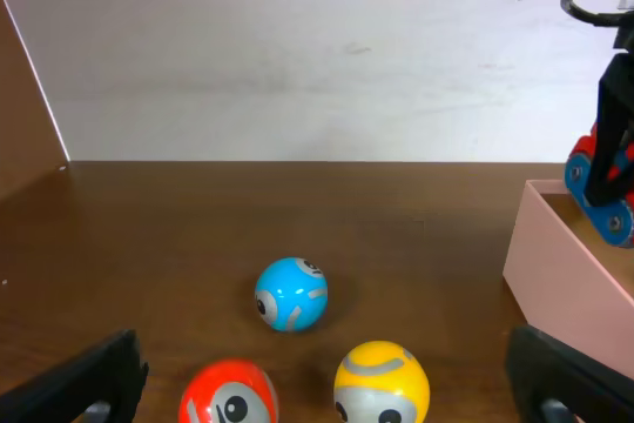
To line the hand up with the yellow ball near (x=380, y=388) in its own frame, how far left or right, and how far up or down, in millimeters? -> 30 mm to the right and 111 mm down
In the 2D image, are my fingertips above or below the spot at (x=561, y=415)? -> above
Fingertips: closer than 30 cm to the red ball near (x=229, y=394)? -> yes
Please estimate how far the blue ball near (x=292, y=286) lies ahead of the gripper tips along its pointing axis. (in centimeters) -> ~16.8 cm
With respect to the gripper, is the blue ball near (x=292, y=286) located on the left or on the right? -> left
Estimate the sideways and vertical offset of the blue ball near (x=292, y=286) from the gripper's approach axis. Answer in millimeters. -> 27 mm to the left and 108 mm down
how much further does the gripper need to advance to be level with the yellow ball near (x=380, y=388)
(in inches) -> ~3.1 in
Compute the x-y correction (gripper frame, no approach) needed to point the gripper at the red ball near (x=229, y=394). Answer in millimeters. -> 54 mm to the left and 109 mm down
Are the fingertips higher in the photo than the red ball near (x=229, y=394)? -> yes
